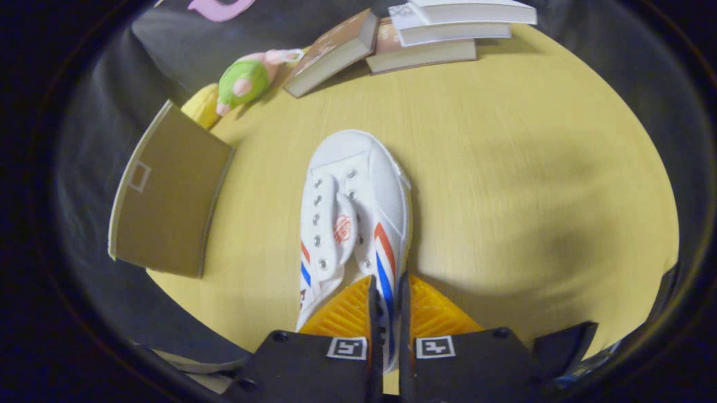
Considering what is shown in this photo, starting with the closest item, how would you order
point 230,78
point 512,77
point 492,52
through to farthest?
point 512,77 < point 492,52 < point 230,78

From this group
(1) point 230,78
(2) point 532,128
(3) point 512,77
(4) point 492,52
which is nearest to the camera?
(2) point 532,128

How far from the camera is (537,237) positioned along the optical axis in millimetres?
142

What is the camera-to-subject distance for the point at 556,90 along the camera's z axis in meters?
0.159

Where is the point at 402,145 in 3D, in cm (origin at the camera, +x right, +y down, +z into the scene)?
(4.6, -6.9, 23.0)

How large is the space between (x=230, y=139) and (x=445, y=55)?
0.459 meters

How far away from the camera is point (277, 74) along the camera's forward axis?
449 mm

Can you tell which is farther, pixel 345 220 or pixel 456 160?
pixel 456 160

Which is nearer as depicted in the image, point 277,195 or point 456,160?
point 456,160

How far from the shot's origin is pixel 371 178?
0.554 feet

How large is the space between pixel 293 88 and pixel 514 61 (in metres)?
0.356

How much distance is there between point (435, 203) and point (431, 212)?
0.42 inches

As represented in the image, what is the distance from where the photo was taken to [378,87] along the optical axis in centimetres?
27.9

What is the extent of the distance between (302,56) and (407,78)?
10.73 inches

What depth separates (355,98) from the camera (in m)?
0.289

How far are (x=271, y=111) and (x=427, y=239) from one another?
0.385 metres

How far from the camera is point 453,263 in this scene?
0.552 feet

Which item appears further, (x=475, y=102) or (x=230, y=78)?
(x=230, y=78)

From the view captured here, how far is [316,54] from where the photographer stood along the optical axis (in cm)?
29.5

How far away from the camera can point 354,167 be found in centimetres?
18.4

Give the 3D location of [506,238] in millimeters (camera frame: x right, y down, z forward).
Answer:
(121, 37, 155)

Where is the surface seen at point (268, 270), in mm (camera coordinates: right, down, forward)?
(-113, 96, 248)

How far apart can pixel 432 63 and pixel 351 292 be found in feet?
1.107
